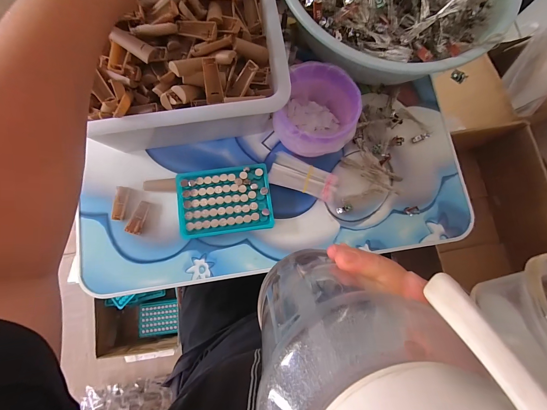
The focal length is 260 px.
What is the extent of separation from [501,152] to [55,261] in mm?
837

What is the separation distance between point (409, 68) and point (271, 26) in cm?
18.7

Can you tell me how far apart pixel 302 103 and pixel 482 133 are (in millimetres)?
536

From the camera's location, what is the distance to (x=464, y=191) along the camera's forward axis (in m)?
0.404

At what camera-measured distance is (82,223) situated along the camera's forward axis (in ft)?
1.202

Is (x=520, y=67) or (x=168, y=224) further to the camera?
(x=520, y=67)

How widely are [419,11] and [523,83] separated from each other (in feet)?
2.673

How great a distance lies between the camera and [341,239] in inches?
15.11

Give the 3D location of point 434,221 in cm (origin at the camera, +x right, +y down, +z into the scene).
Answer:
(24.6, 2.5, 39.3)

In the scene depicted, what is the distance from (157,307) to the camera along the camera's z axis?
2.614 feet

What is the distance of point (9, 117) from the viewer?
0.562 ft

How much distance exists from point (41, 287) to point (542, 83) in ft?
4.042

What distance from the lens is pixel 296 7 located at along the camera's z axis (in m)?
0.330

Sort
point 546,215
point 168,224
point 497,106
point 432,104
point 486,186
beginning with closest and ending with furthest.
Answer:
point 168,224, point 432,104, point 546,215, point 486,186, point 497,106

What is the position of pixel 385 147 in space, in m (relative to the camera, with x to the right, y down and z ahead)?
(0.171, -0.088, 0.393)

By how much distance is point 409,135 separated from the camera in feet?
1.363

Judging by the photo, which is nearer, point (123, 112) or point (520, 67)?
point (123, 112)

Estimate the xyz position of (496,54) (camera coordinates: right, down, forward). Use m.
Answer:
(0.787, -0.533, 0.910)

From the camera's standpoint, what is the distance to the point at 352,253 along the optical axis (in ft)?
0.488

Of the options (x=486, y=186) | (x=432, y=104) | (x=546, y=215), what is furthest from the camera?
(x=486, y=186)

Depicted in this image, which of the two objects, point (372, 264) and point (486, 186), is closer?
point (372, 264)

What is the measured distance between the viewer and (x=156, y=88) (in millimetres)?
300

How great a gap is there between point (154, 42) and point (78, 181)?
0.193 metres
